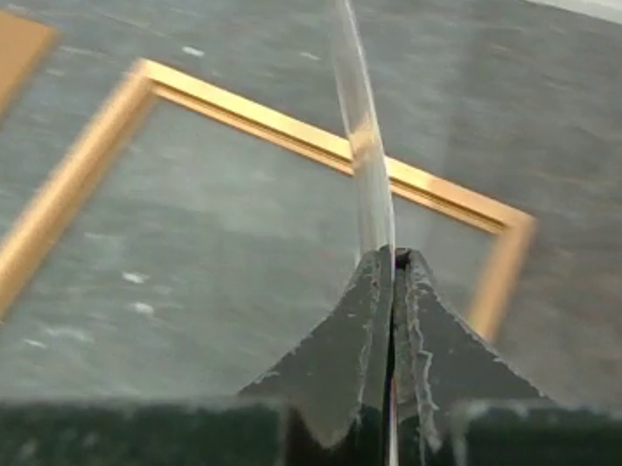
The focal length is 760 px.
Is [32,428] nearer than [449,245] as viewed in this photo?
Yes

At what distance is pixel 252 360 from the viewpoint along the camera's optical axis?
1.746ft

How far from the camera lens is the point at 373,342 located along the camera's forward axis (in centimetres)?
9.6

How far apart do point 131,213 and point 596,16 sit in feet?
1.434

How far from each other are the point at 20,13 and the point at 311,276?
0.345 meters

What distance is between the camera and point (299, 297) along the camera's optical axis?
550 millimetres

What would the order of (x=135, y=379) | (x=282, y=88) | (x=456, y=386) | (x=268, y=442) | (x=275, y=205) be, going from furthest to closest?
(x=282, y=88)
(x=275, y=205)
(x=135, y=379)
(x=456, y=386)
(x=268, y=442)

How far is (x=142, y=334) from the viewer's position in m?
0.543

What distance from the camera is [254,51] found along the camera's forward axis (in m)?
0.639

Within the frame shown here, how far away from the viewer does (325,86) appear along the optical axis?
0.623 metres

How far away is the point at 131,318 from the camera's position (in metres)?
0.548

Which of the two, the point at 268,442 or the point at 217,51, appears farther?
the point at 217,51

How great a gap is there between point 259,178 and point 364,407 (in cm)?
51.8

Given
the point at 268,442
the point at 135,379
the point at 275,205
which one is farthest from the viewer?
the point at 275,205

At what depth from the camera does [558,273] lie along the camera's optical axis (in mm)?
552

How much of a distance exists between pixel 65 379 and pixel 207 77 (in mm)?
257

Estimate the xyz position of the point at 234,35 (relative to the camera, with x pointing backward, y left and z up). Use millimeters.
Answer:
(-646, 63, 169)

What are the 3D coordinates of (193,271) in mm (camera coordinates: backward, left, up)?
(-561, 83, -27)

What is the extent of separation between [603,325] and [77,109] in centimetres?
43.8

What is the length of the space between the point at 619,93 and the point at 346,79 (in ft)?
0.771

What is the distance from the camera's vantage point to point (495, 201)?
0.576 metres

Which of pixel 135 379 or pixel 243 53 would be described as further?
pixel 243 53

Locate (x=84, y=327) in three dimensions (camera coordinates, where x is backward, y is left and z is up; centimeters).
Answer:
(-54.6, 15.3, -6.4)
